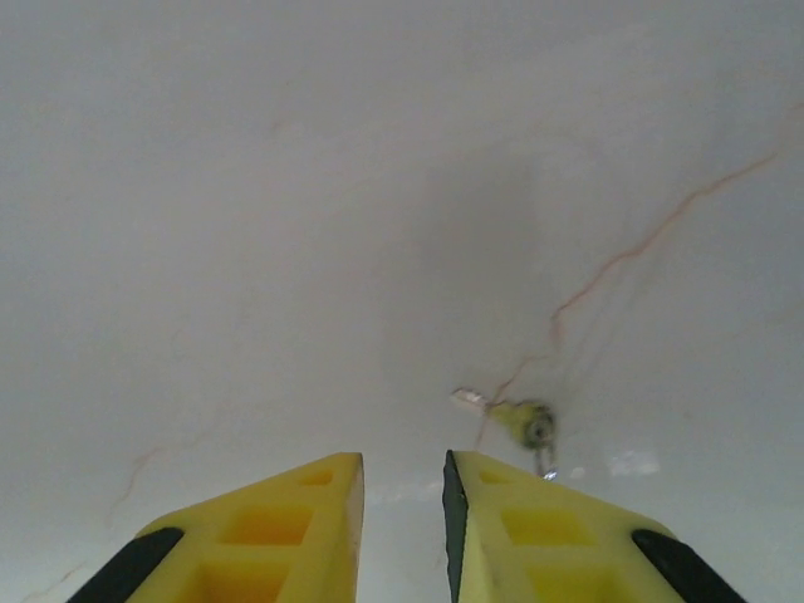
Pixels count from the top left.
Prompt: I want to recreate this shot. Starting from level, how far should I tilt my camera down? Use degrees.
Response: 76°

